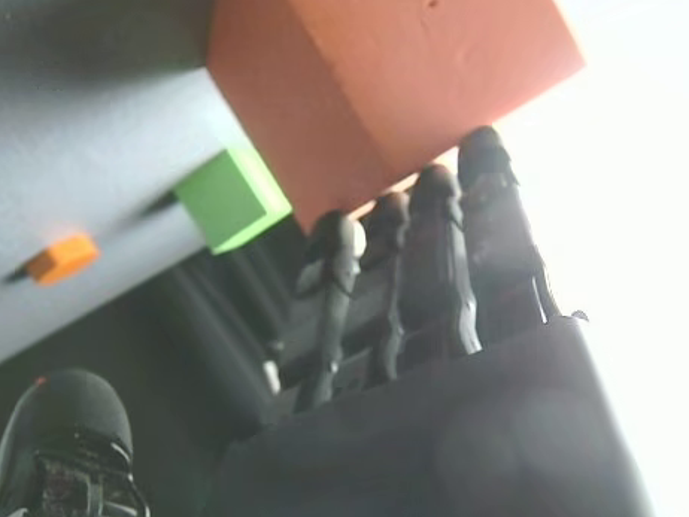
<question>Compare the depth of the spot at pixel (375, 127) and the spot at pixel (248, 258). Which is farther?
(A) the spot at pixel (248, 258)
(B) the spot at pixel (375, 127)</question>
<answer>A</answer>
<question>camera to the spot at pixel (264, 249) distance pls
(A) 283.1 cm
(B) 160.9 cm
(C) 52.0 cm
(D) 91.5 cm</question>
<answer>D</answer>
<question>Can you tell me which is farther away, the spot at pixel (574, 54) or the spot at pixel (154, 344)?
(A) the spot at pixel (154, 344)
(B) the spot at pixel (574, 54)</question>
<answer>A</answer>
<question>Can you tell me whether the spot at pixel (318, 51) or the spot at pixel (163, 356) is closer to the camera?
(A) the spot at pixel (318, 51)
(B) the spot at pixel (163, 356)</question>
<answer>A</answer>
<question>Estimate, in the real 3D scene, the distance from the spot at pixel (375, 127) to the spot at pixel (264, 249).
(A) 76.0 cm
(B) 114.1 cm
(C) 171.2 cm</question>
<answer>A</answer>
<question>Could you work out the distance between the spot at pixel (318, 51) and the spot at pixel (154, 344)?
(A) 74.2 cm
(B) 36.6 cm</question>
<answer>A</answer>
